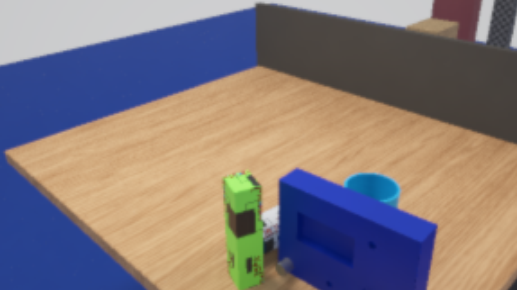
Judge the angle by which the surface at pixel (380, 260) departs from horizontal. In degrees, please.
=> 90°
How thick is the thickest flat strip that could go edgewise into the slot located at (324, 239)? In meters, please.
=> 0.05 m
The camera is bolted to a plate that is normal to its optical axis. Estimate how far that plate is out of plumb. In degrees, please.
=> 28°
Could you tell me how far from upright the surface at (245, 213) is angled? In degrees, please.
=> 1°
